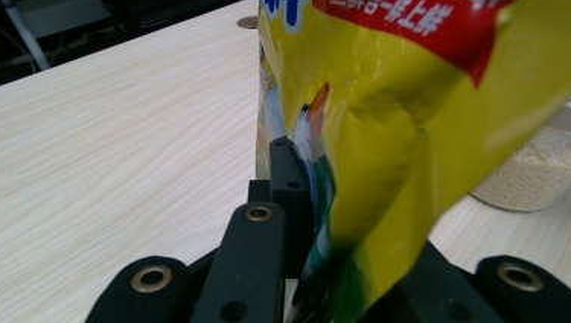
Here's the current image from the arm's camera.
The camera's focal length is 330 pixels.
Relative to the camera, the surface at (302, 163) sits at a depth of 91 mm.
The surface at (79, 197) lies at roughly 260 mm from the camera.
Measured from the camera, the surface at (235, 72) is 395 mm away.
